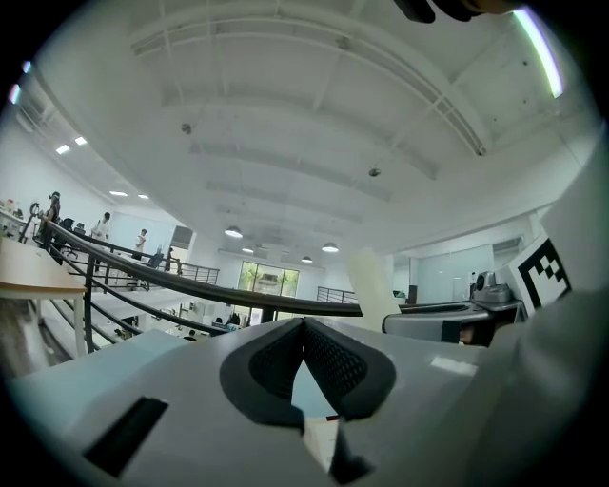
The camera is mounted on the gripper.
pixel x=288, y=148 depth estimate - 278.2 centimeters.
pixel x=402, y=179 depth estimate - 292.2 centimeters.
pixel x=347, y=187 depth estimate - 364.4 centimeters.
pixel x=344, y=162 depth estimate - 291.0 centimeters.
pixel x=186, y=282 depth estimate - 62.3 centimeters.
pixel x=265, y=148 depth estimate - 282.0 centimeters.
